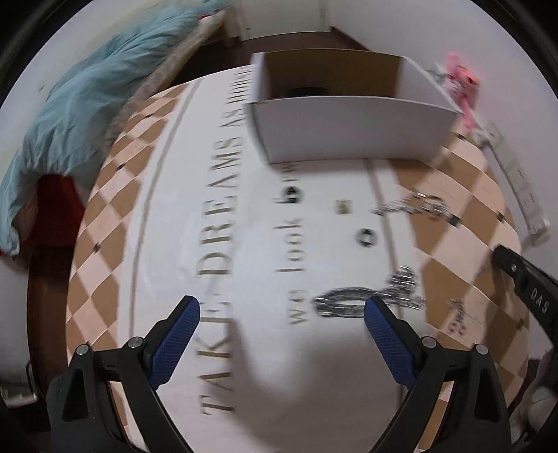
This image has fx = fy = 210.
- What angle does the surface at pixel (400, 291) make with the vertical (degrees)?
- 90 deg
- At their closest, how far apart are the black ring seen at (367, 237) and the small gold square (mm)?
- 17 mm
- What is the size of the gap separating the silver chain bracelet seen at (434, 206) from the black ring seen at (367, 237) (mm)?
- 16 mm
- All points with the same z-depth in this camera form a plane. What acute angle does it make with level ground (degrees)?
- 25 deg
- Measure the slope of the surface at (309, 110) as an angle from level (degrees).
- 88 deg
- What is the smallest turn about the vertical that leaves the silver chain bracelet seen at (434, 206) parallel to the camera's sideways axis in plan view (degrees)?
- 4 deg
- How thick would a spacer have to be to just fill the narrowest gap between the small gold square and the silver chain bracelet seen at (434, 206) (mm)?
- 18 mm
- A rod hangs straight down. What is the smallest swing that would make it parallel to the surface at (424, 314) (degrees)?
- 90 deg
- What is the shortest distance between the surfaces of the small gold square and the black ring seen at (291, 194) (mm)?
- 31 mm
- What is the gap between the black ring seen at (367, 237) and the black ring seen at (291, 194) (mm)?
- 55 mm
